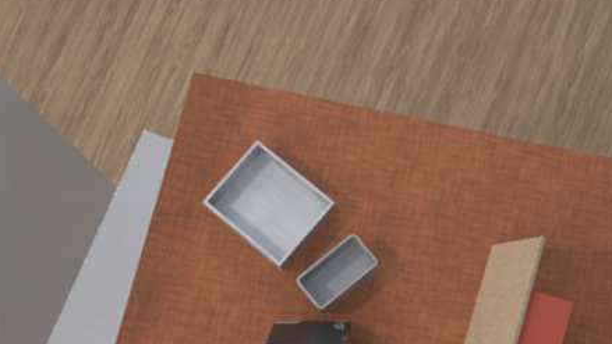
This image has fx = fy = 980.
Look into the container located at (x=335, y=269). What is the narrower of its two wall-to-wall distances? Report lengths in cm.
~3.1 cm
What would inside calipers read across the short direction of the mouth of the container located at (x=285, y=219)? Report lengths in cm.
~6.8 cm
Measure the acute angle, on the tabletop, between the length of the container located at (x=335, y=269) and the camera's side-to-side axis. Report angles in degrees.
~39 degrees
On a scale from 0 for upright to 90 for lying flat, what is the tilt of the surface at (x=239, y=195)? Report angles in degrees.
~90 degrees
